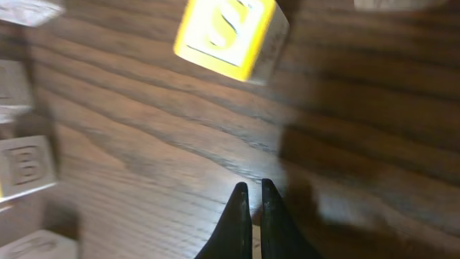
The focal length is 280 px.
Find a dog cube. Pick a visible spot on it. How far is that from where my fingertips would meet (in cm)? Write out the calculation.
Where the fingertips would meet: at (246, 205), depth: about 9.5 cm
Dog cube: at (15, 169), depth: about 14.2 cm
Ahead = object depth - fingertip depth = 14.2 - 9.5 = 4.7 cm
Right of the fingertips: about -12.0 cm
Down from the fingertips: about -0.1 cm
Total distance = sqrt(ahead^2 + right^2 + down^2) = sqrt(4.7^2 + (-12.0)^2 + (-0.1)^2) = 12.9 cm
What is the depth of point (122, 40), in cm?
14.5
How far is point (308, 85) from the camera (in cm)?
11.6
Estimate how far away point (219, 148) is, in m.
0.129
